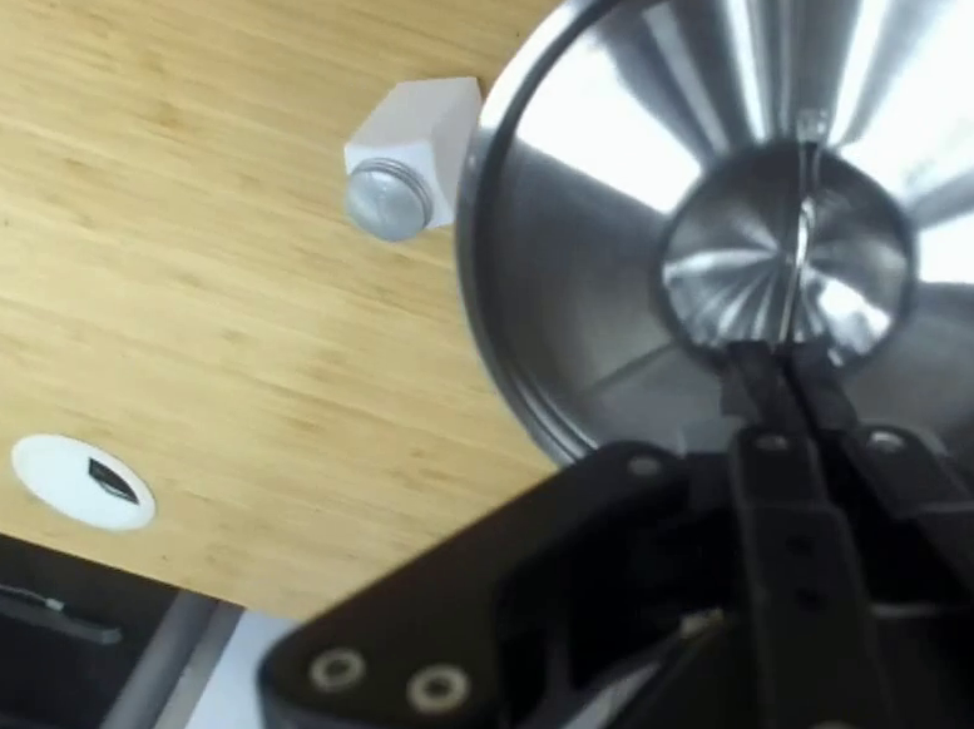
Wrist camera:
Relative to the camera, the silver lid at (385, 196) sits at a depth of 33 cm.
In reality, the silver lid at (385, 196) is 3 cm wide.
